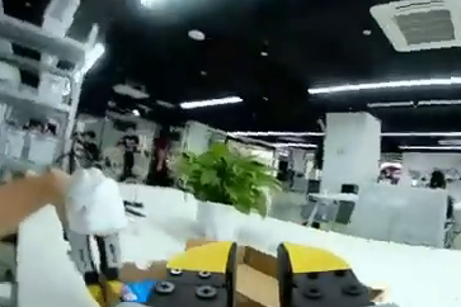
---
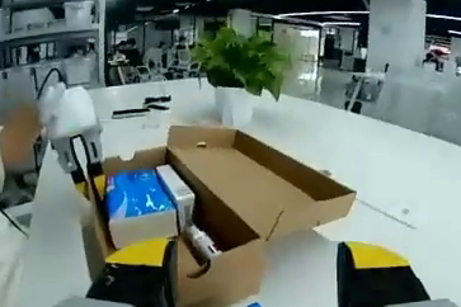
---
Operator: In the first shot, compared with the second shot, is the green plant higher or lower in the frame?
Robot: Lower
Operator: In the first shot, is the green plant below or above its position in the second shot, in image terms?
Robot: Below
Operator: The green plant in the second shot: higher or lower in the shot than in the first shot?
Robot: Higher
